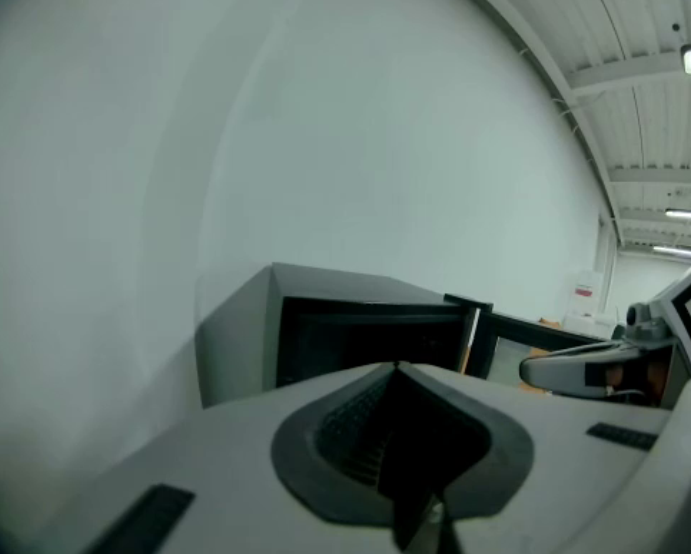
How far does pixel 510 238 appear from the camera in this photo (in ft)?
3.076

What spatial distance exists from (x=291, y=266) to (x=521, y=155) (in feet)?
4.451

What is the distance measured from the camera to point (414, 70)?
0.580 metres

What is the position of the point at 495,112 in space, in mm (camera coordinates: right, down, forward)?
(729, -846, 748)

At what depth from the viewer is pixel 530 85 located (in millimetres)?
814

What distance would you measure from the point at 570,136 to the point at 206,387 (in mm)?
3036

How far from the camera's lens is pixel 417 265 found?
0.750 metres

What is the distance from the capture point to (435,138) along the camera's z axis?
0.670 m

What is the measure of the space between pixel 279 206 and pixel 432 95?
2.356 ft

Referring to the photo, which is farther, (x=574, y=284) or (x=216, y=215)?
(x=574, y=284)

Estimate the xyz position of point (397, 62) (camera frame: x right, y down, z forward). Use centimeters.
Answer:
(14.6, -77.2, 55.3)

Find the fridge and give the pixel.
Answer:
[358,325]

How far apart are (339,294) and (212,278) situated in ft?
1.310

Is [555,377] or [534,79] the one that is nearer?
[555,377]

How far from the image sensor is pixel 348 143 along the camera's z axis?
58.0cm

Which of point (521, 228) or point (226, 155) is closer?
point (226, 155)

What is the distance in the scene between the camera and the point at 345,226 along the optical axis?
2.083 ft

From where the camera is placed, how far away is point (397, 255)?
715mm
